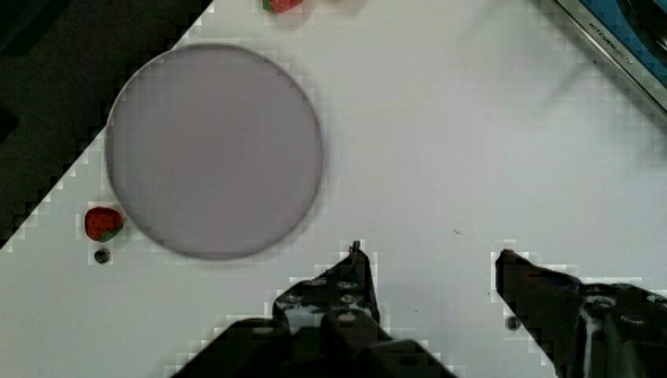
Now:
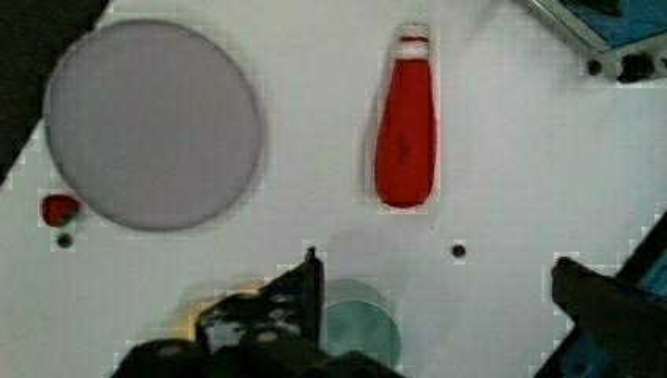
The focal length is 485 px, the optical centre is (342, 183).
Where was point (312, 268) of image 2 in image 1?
on the gripper
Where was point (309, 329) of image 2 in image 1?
on the gripper
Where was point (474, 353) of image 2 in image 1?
hidden
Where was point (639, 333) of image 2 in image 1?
on the gripper
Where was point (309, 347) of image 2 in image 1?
on the gripper
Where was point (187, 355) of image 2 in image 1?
on the gripper
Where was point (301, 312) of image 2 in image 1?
on the gripper
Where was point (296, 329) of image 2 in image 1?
on the gripper
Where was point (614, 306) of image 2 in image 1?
on the gripper
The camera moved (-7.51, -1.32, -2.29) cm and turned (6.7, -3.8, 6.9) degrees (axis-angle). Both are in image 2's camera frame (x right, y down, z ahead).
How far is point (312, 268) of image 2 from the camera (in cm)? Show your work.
Same point in image 1: it moves with the camera, so can't triangulate
Depth ≈ 14.4 cm
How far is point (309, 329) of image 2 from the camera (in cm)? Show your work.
Same point in image 1: it moves with the camera, so can't triangulate
Depth ≈ 11.4 cm
